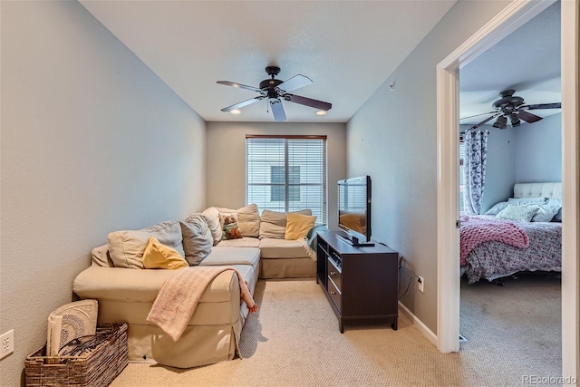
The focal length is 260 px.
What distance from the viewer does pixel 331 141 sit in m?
4.88

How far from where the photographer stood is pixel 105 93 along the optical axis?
2.02m

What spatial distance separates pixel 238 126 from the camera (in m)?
4.74

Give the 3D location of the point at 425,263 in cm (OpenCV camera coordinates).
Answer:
(112, 58, 212)

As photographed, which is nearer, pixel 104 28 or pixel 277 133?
pixel 104 28

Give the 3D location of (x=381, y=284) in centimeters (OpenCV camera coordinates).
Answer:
(77, 77, 218)

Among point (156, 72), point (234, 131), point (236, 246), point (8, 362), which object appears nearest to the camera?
point (8, 362)

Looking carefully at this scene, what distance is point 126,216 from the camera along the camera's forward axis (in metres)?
2.28

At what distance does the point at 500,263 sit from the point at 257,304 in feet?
9.51

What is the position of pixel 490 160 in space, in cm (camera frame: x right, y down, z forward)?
(424, -69, 540)

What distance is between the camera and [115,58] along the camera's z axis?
2123 millimetres

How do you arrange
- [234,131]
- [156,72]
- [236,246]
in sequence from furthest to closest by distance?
[234,131], [236,246], [156,72]

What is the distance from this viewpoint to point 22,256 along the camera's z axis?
1.39 metres

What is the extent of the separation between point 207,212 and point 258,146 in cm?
165

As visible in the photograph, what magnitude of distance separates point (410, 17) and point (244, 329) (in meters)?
2.79

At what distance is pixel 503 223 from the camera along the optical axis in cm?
331

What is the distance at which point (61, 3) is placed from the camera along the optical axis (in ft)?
5.30

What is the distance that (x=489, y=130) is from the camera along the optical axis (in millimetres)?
5359

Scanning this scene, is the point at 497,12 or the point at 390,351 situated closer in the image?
the point at 497,12

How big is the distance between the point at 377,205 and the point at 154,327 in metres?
2.64

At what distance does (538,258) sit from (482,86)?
225cm

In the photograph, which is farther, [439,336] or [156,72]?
[156,72]

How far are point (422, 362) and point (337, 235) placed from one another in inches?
61.0
